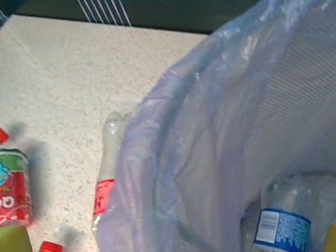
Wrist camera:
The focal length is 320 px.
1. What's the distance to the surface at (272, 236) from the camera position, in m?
0.347 m
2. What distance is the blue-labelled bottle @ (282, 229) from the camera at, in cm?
34.6 cm
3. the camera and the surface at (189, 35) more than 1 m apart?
No
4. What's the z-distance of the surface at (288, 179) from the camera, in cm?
40.0 cm
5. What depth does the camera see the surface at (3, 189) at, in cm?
48.1 cm
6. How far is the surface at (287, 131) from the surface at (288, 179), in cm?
10.9 cm
